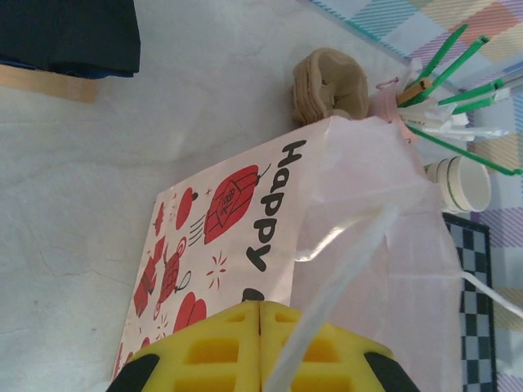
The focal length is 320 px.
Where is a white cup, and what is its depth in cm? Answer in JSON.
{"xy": [466, 184], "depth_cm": 45.7}
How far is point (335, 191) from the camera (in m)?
0.150
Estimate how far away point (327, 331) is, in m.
0.071
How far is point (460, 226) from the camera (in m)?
0.617
